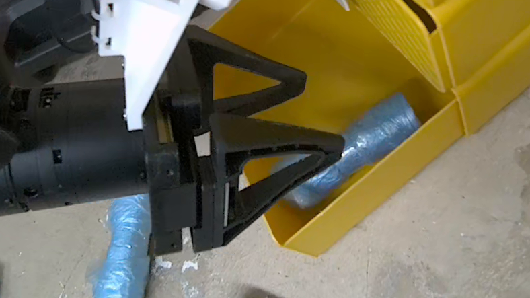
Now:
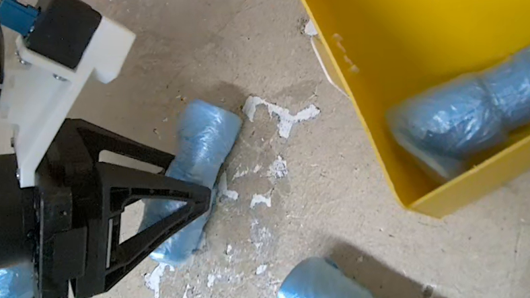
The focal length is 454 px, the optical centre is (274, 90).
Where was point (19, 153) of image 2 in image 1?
moved
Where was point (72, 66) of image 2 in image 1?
moved
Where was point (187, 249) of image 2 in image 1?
out of view
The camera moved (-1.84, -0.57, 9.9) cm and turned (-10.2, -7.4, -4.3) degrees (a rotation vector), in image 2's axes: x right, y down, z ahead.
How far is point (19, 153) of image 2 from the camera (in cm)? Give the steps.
Match in image 1: it moved, so can't triangulate
Depth ≈ 23.3 cm
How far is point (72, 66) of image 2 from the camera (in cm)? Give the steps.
Match in image 1: it moved, so can't triangulate
Depth ≈ 22.4 cm
